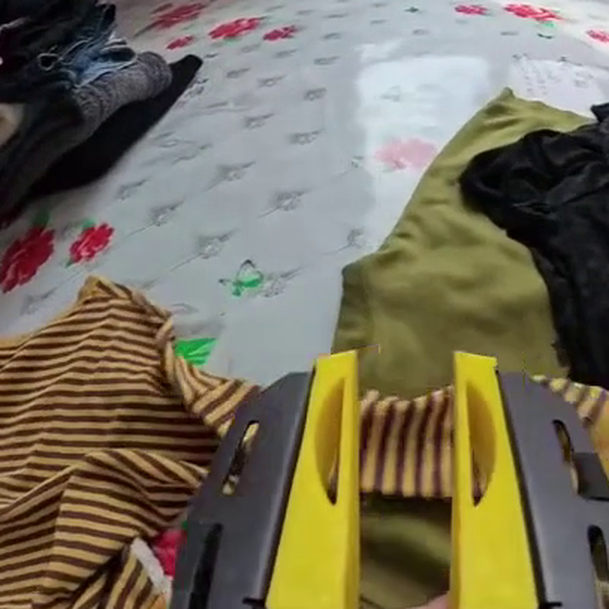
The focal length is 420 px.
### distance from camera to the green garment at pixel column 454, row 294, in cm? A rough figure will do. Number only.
43

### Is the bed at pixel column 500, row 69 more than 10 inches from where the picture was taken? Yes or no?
Yes.

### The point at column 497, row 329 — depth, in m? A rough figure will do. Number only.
0.40

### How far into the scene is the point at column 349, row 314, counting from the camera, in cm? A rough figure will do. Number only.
46

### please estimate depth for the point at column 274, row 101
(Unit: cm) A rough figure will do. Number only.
80

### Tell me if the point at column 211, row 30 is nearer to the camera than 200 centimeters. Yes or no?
Yes.

